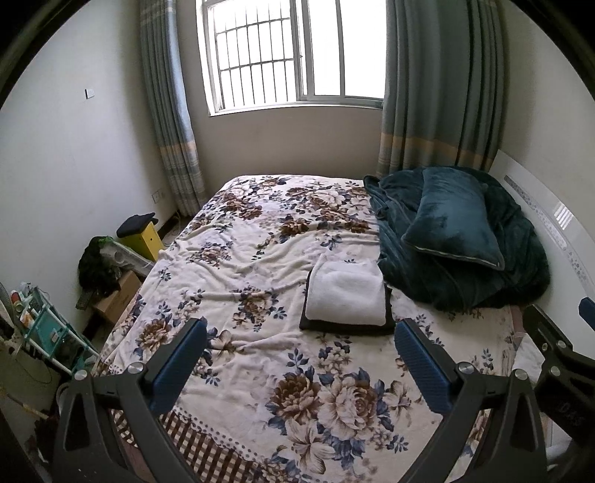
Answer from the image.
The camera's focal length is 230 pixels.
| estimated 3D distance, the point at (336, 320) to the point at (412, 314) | 0.270 m |
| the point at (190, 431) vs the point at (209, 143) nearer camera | the point at (190, 431) |
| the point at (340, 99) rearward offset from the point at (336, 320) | 0.811 m |
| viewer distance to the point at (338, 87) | 1.434 m |
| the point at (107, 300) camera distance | 1.081 m |
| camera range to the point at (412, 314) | 0.679 m |
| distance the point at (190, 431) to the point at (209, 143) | 2.085 m |
